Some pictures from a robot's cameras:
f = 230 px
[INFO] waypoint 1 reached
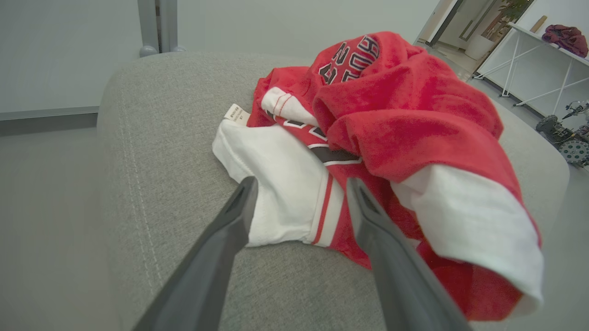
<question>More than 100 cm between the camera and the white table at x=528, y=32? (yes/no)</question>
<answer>Yes.</answer>
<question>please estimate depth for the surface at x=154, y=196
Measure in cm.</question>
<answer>18.5 cm.</answer>
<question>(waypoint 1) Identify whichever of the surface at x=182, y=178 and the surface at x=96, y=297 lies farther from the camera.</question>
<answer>The surface at x=96, y=297.</answer>
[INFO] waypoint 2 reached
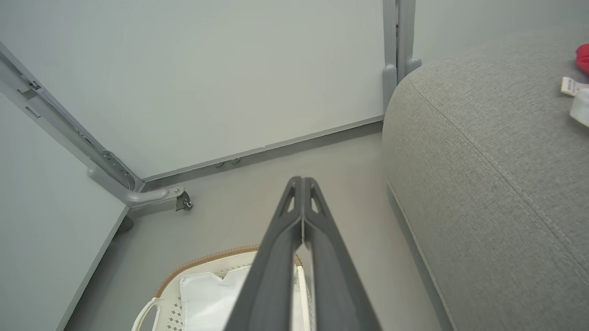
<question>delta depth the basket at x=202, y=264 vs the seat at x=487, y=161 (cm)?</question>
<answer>22.7 cm.</answer>
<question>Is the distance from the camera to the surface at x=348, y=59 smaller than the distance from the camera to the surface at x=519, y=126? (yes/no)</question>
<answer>No.</answer>
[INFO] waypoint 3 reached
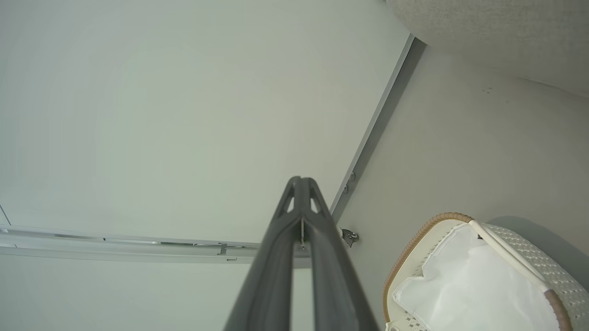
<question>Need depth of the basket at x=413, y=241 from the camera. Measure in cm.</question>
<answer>41.8 cm.</answer>
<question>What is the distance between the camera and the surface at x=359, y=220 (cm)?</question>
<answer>86.0 cm.</answer>
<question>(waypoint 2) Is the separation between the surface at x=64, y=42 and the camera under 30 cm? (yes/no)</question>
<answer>No.</answer>
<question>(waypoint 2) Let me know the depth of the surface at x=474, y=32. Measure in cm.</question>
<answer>57.2 cm.</answer>
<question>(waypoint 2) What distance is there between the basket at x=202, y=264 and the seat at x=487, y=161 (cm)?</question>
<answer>48.4 cm.</answer>
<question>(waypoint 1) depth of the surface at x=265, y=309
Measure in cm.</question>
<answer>14.2 cm.</answer>
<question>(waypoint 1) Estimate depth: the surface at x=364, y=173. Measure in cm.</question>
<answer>14.6 cm.</answer>
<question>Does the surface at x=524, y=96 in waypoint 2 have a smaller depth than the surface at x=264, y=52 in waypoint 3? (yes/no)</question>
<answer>Yes.</answer>
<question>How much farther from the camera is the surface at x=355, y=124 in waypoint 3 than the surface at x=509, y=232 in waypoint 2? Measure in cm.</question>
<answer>55.0 cm.</answer>
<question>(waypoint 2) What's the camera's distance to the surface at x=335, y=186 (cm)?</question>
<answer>67.1 cm.</answer>
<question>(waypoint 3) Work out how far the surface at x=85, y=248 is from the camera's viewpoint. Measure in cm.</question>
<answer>72.6 cm.</answer>
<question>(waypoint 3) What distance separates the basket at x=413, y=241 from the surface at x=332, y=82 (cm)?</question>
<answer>46.5 cm.</answer>
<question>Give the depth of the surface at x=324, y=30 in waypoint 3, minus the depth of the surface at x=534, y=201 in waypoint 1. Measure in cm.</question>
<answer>24.4 cm.</answer>
